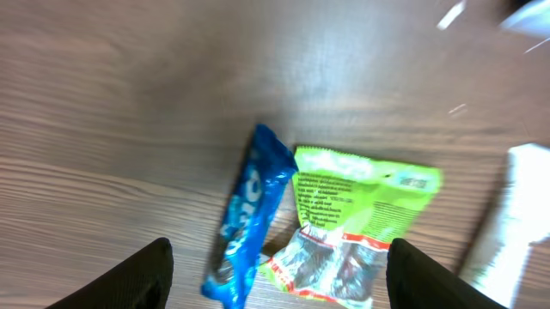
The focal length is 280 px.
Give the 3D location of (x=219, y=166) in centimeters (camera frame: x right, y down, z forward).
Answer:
(-5.5, 1.1, 27.1)

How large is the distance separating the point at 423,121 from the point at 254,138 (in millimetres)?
160

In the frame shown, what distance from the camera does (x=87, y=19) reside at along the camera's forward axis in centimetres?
22.8

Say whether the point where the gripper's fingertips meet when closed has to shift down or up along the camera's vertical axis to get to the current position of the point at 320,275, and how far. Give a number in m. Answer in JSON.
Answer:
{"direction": "down", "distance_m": 0.084}

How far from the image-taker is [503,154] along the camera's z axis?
27.7 cm

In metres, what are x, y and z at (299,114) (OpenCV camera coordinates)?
(0.022, -0.038, 0.258)

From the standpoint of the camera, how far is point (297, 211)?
0.290 m

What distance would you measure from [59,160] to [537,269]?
1.743 ft

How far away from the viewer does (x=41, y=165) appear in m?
0.264

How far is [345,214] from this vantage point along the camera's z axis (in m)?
0.246

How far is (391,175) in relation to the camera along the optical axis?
0.258 metres

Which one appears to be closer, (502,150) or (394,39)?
(394,39)

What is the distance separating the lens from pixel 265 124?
26.0 centimetres

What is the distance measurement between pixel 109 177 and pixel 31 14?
0.148 m

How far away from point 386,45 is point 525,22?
0.115 m

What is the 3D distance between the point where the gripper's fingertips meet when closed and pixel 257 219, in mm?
150

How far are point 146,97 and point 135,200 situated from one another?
0.344ft

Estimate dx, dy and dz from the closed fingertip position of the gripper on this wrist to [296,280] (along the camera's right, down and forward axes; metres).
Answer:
(0.022, 0.090, 0.179)

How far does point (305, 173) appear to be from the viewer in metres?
0.256

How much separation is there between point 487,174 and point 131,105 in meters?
0.355

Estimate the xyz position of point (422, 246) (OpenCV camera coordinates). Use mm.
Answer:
(163, 102, 308)

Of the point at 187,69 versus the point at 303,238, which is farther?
the point at 303,238

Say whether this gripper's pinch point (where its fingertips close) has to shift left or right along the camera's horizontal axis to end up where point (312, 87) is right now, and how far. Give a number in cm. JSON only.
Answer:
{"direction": "right", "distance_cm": 3.4}

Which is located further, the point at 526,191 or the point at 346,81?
the point at 526,191

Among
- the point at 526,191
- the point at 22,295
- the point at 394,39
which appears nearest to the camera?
the point at 394,39

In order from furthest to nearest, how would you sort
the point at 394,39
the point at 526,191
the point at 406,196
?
the point at 526,191
the point at 406,196
the point at 394,39

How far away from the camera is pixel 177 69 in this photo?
0.242m
